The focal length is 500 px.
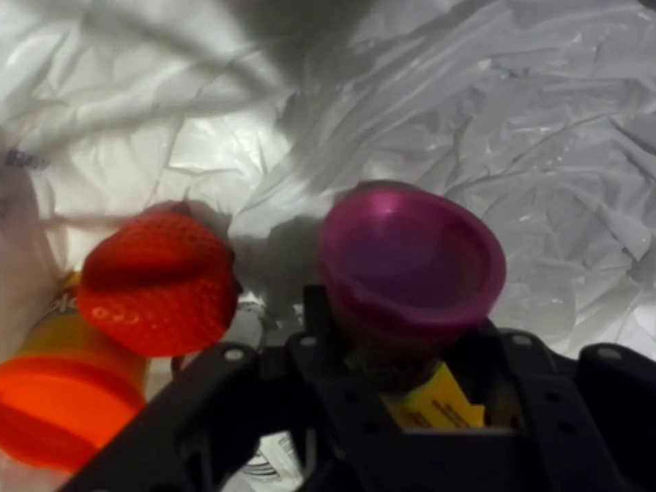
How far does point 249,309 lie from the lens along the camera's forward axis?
0.192 meters

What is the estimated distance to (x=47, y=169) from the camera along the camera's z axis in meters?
0.142

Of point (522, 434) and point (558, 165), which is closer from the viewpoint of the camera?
point (522, 434)

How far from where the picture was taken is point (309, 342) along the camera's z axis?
12.5 centimetres

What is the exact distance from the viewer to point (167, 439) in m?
0.089

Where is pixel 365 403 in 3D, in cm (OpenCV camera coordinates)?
(0.7, 3.0, 9.5)

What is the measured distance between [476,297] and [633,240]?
8.5 centimetres

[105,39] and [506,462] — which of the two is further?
[105,39]

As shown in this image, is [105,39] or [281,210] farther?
[281,210]

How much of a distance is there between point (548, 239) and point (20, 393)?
6.89 inches

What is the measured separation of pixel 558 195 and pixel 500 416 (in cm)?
8.8

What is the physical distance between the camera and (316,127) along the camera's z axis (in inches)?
5.91

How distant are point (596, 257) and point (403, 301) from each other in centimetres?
9.0

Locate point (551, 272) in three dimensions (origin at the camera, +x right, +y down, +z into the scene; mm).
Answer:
(82, 10, 192)

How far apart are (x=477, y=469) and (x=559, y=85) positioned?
0.111 meters

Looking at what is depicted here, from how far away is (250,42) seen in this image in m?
0.131

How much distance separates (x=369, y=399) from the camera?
3.78 inches

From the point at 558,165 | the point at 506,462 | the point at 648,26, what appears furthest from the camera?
the point at 558,165

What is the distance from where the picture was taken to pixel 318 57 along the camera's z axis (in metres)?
0.138

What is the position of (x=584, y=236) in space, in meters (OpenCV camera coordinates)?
(0.090, -0.003, 0.183)

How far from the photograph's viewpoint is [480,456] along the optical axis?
0.092 meters

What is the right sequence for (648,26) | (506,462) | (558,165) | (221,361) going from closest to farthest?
(506,462) → (221,361) → (648,26) → (558,165)
